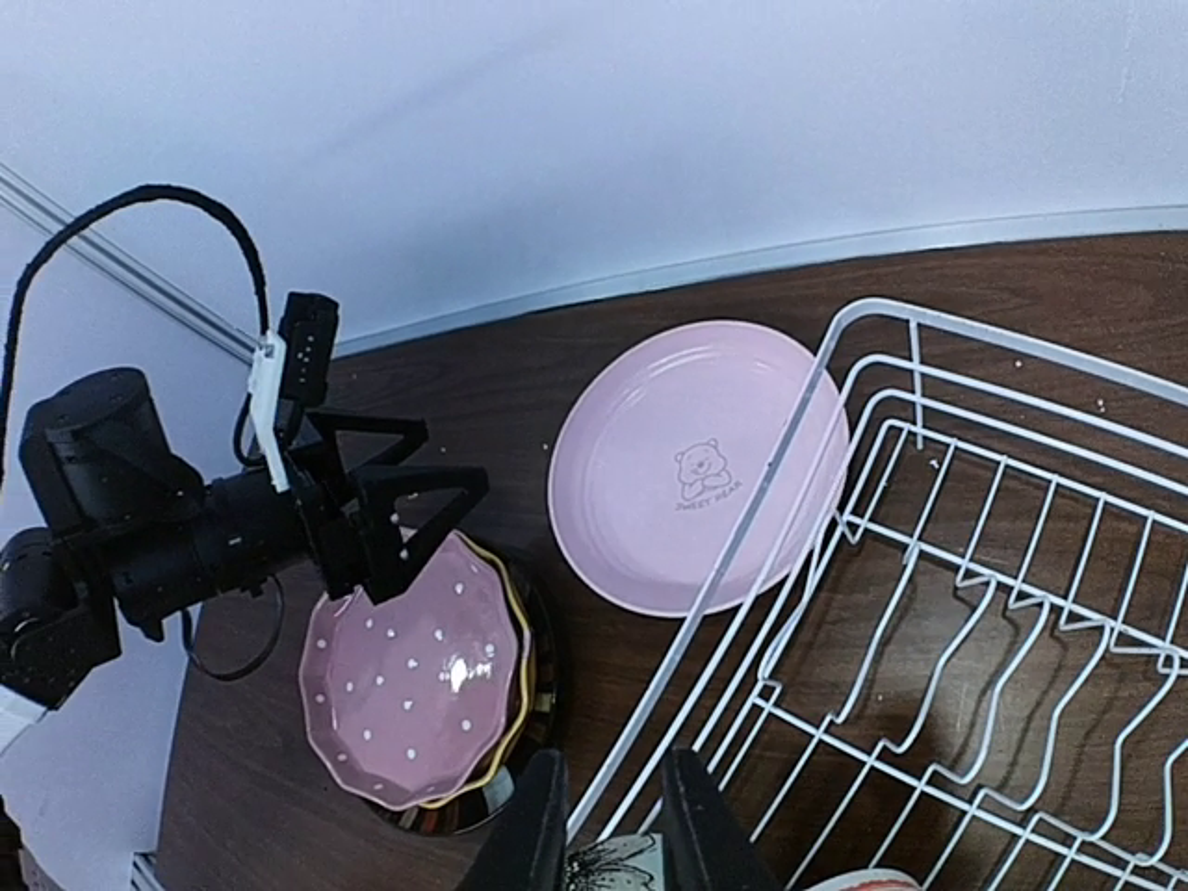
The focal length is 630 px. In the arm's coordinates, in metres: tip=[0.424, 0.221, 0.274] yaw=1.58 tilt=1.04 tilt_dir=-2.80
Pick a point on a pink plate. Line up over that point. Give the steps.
Pink plate: at (405, 678)
Spot straight below the gripper: (850, 762)
Gap right in the picture ≈ -0.273 m
Gap up in the picture ≈ 0.065 m
Picture right, in the arm's axes = (cos(yaw), sin(yaw)) = (cos(1.58), sin(1.58)) = (-0.009, 1.000)
Picture up, in the arm's axes = (-sin(yaw), cos(yaw)) = (-1.000, -0.009)
Move = gap right × picture right + gap up × picture up = -0.273 × (-0.009, 1.000) + 0.065 × (-1.000, -0.009) = (-0.063, -0.274) m
Target = tip + move = (0.424, 0.221) + (-0.063, -0.274) = (0.361, -0.053) m
Distance to move = √((-0.063)² + (-0.274)²) = 0.281 m
Already lined up (within 0.02 m)? 0.281 ≥ 0.02, so no
